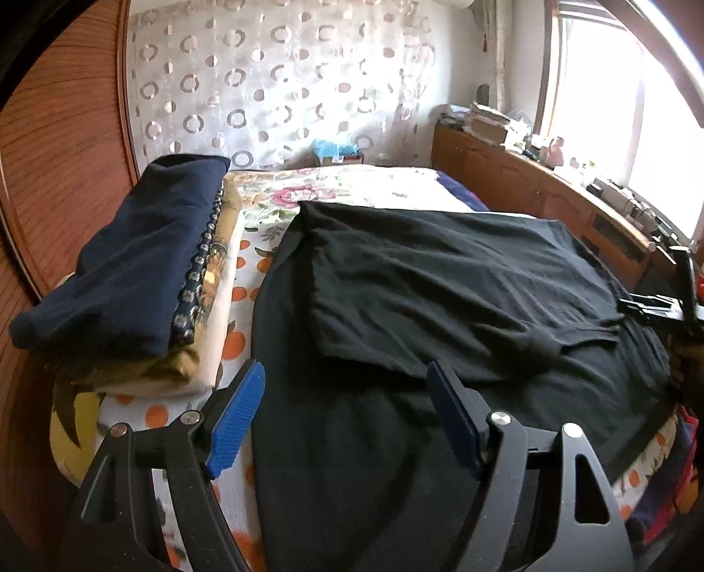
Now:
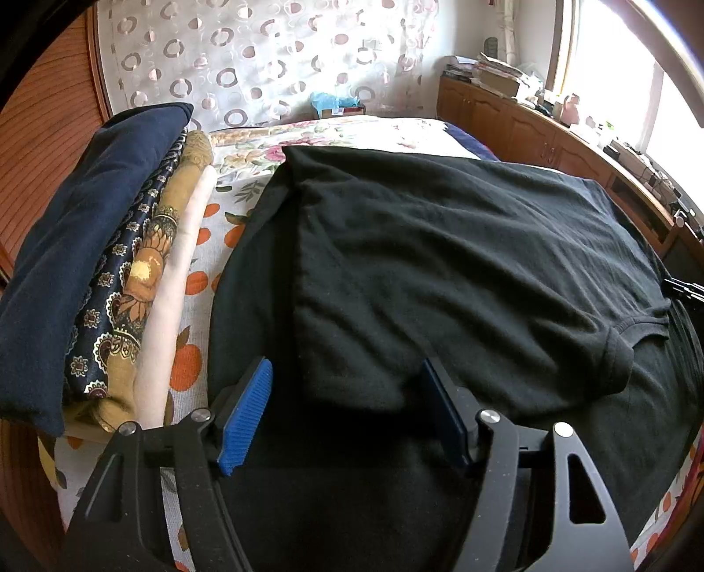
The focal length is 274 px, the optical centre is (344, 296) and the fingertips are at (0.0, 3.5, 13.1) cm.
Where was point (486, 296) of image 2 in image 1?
[437, 308]
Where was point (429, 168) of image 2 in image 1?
[404, 222]
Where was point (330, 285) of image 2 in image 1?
[333, 298]
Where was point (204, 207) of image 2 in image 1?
[239, 241]
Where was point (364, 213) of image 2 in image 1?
[356, 253]
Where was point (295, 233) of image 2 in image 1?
[309, 264]
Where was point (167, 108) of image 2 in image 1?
[214, 160]
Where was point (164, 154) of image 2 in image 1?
[213, 198]
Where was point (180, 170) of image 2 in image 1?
[224, 211]
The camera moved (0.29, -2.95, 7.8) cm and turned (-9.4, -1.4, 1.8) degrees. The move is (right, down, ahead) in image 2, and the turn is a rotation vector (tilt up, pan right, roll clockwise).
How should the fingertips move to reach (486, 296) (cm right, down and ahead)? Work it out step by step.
Match in image 1: (437, 308)
Lens distortion: too large to triangulate
Depth ~ 14.2 cm
Right of the camera ~ 8.1 cm
Down from the camera ~ 0.0 cm
From the fingertips = (right, down, depth) - fingertips = (8.1, 0.0, 14.2) - (0.0, 3.5, 13.1) = (8.1, -3.5, 1.1) cm
Is that point where the fingertips would close? no
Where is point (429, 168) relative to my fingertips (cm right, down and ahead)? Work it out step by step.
Match in image 1: (404, 222)
Lens distortion: too large to triangulate
Depth ~ 20.6 cm
Right of the camera ~ 7.2 cm
Down from the camera ~ -10.9 cm
From the fingertips = (right, down, depth) - fingertips = (7.2, -10.9, 20.6) - (0.0, 3.5, 13.1) = (7.2, -14.4, 7.5) cm
Is that point where the fingertips would close? no
